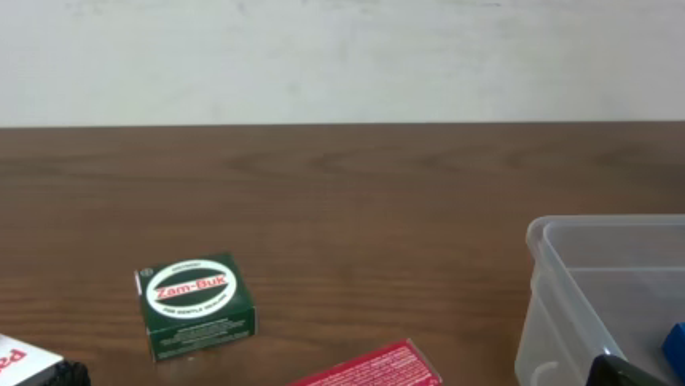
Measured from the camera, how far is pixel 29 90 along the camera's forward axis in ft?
1.86

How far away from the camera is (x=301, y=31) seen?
56.5 cm

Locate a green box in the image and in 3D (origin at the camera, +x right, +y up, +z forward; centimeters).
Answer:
[193,307], at (-9.0, -6.9, 31.0)

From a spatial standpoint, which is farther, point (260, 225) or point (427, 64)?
point (427, 64)

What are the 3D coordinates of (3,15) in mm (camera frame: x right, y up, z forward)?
(-352, 185, 525)

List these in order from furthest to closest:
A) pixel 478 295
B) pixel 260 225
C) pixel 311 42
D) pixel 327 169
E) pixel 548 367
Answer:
pixel 311 42 > pixel 327 169 > pixel 260 225 > pixel 478 295 > pixel 548 367

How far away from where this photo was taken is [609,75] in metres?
0.63

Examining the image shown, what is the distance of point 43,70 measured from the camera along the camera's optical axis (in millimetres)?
557

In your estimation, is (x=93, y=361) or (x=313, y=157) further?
(x=313, y=157)

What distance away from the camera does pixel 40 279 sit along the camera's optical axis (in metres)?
0.36

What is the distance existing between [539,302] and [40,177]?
456 millimetres

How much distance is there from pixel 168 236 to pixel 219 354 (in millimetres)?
137

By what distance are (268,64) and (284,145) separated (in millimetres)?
95

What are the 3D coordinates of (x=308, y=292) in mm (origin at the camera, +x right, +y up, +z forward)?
(-25, -70, 364)

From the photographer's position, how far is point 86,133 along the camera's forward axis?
1.885 feet

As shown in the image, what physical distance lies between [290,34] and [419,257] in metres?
0.30

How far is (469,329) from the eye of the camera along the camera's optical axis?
1.111ft

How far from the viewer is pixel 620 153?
583 millimetres
